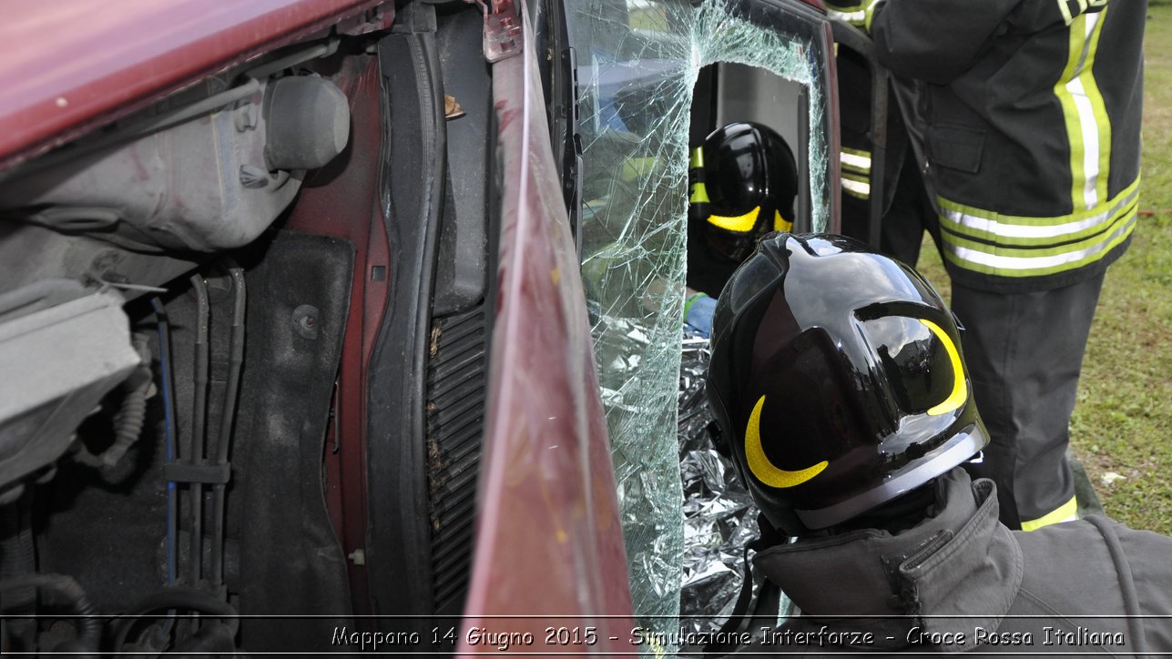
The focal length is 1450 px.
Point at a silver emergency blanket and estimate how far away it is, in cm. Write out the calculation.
Pixel: (707, 506)
Endpoints: (696, 338), (716, 629)
Apparent size = sqrt((716 - 696)**2 + (629 - 338)**2) = 292 px
Actual size ~ 49.0 cm
Distance = focal length * actual size / apparent size = 1450 * 49.0 / 292 = 243.3 cm
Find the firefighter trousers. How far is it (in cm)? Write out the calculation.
Pixel: (1027, 391)
Endpoints: (1024, 295), (1031, 528)
Apparent size = sqrt((1031 - 1024)**2 + (528 - 295)**2) = 233 px
Actual size ~ 43.8 cm
Distance = focal length * actual size / apparent size = 1450 * 43.8 / 233 = 272.6 cm
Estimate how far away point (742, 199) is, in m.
2.72
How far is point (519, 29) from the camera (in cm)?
160.7
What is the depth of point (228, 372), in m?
1.72
